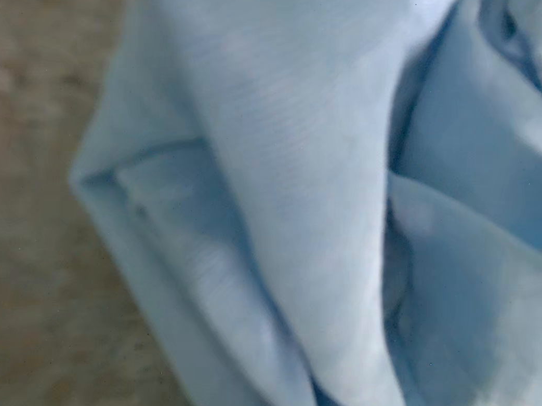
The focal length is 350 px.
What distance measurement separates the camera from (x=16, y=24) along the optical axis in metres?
0.047

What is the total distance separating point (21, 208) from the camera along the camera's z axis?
2.11 inches

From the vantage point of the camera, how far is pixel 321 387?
0.224 feet

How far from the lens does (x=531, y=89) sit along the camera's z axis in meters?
0.055

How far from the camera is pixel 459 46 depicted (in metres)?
0.055

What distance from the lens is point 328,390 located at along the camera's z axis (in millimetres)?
68

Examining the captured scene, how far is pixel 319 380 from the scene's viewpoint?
67 millimetres

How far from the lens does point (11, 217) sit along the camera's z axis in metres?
0.053

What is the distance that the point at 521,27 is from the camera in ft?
0.177
